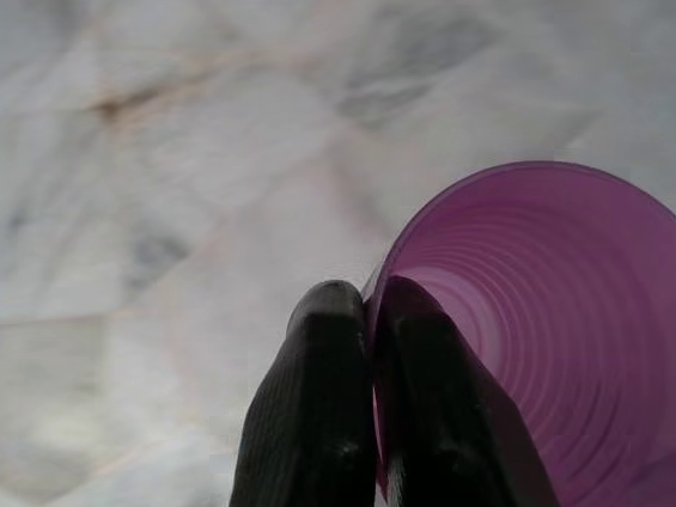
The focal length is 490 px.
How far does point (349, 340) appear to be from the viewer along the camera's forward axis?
0.067 m

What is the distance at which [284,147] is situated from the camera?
2.589ft

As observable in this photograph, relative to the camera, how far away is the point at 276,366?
0.070 m

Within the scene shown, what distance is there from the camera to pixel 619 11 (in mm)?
814

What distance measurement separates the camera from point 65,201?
2.594 ft

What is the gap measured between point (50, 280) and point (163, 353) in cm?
22.7

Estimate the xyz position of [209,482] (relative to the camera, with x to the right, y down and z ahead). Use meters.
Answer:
(-0.193, 0.345, 0.718)

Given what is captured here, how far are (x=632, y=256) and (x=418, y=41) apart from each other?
31.27 inches

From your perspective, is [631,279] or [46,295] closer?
[631,279]

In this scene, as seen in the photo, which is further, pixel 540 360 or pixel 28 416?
pixel 28 416

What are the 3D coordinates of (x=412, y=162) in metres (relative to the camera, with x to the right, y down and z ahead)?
(0.119, -0.147, 0.788)

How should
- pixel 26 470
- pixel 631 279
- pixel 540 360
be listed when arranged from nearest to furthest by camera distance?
1. pixel 631 279
2. pixel 540 360
3. pixel 26 470

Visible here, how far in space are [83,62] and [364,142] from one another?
1.619 ft

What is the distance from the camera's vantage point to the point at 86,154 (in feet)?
2.606

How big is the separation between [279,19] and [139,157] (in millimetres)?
326

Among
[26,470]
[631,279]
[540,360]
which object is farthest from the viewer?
[26,470]

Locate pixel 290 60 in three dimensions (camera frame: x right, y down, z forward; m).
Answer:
(-0.079, -0.319, 0.804)

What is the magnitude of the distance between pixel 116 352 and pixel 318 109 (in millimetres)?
512

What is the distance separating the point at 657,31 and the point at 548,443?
3.052 feet

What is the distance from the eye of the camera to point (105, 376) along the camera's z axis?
76.9cm

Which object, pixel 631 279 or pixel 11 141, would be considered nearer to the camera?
pixel 631 279

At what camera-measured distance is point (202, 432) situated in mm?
735

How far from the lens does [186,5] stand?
0.817 meters
